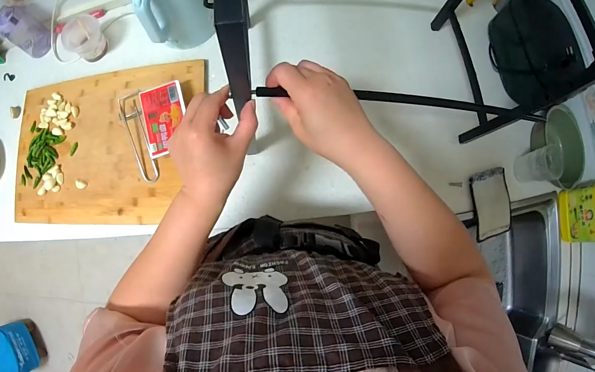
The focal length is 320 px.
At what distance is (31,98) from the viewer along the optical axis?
57.3cm

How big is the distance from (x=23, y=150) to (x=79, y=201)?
0.225 metres

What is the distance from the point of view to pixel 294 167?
2.086 feet

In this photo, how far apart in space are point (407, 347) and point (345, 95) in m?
0.235

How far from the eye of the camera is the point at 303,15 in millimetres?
679

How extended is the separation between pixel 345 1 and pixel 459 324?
2.401ft

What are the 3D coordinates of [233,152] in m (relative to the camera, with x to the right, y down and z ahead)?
(-0.066, -0.035, 0.331)

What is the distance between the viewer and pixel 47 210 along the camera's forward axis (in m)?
0.552

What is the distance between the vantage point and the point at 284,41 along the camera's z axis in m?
0.667

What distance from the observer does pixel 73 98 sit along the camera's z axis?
582 millimetres

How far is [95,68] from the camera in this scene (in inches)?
23.90

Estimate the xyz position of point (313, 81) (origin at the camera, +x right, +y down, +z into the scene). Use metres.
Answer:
(0.017, -0.098, 0.291)

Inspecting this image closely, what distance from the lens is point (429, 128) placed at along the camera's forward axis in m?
0.695

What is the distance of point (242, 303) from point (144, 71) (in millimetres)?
573

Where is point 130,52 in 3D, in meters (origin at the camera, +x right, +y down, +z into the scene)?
(-0.371, -0.311, 0.613)

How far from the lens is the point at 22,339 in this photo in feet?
3.092
